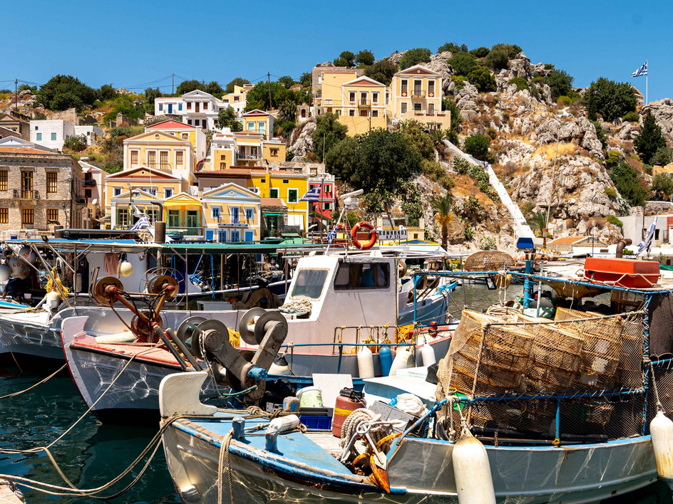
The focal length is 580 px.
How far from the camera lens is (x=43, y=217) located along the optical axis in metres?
46.3

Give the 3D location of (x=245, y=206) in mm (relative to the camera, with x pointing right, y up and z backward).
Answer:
(-7361, 3709, -47892)

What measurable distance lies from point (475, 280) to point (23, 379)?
1210 cm

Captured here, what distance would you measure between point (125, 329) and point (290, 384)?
548cm

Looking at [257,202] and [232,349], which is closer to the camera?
[232,349]

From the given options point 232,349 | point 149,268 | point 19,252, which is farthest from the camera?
point 19,252

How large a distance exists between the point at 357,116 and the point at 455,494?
7189cm

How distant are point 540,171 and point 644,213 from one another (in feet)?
42.5

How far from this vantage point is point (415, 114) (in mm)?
77985

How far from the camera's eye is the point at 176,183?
50.6 metres

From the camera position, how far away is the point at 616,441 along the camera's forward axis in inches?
270

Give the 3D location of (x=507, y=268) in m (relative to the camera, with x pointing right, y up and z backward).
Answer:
(2.66, -0.25, -8.96)

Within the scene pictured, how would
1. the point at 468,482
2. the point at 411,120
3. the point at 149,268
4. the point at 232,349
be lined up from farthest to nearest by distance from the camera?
1. the point at 411,120
2. the point at 149,268
3. the point at 232,349
4. the point at 468,482

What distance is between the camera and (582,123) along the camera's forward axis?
252 ft

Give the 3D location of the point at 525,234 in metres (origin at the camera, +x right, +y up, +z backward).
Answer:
(20.09, 1.82, -61.39)

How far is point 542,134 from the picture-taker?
257ft

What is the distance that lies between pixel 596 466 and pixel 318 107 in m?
74.9

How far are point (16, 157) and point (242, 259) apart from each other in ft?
111

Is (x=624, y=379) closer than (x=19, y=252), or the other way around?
(x=624, y=379)

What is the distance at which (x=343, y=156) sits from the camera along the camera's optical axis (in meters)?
63.1

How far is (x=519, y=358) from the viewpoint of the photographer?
631 cm

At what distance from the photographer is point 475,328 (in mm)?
6498
